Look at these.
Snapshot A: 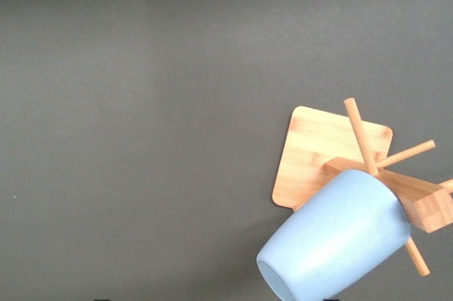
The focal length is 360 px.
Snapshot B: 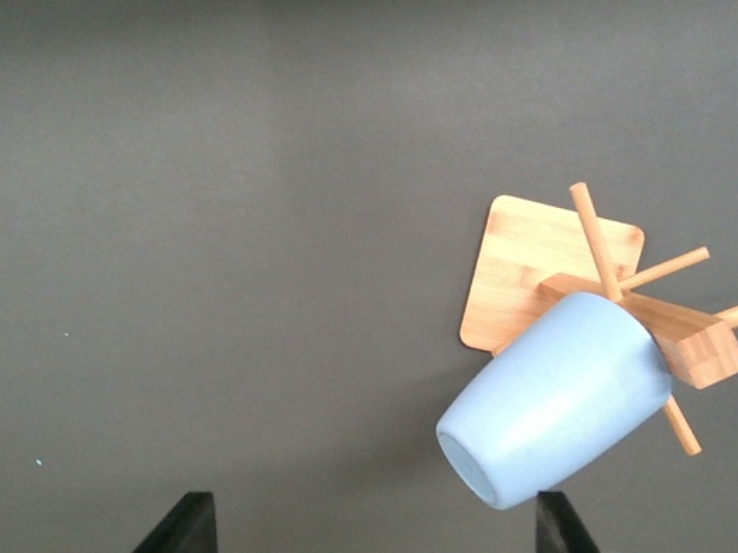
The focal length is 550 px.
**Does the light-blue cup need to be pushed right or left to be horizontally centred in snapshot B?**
left

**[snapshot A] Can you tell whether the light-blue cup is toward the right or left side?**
right

